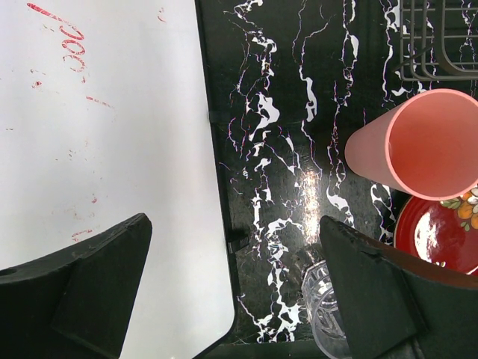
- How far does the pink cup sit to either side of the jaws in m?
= 0.19 right
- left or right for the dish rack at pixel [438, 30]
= right
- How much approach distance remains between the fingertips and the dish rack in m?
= 0.17
